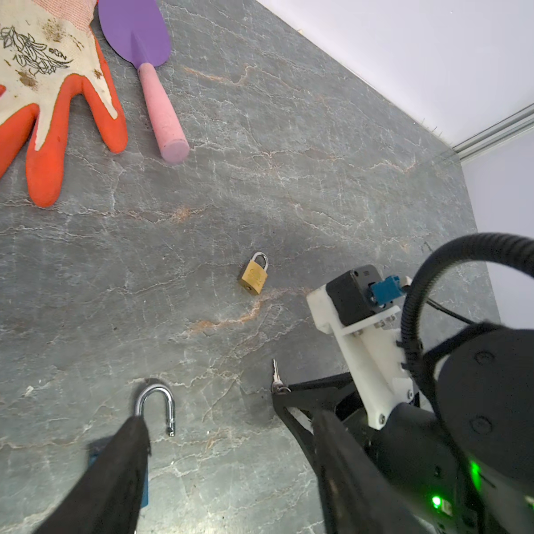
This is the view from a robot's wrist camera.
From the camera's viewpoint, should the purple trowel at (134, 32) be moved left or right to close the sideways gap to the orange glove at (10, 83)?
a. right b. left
b. left
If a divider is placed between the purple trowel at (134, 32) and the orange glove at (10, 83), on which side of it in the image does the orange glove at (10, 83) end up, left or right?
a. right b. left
b. left
